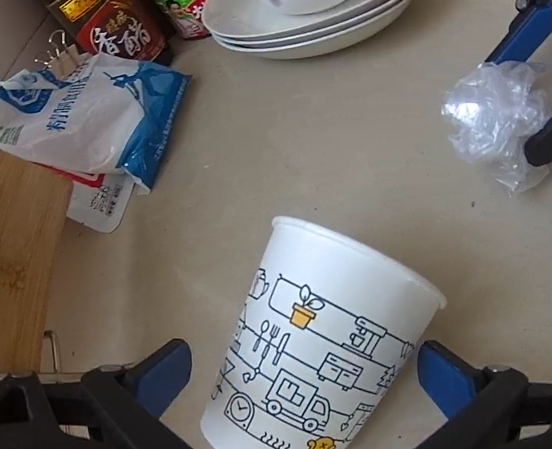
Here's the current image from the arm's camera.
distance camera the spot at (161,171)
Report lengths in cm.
28.7 centimeters or so.
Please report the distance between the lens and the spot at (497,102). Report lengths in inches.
Approximately 5.8 inches.
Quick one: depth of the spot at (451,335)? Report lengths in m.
I'd estimate 0.155 meters.
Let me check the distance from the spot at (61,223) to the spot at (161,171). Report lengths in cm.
~8.8 centimeters
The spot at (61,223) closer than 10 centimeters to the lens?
No
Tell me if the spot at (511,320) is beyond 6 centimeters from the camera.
Yes
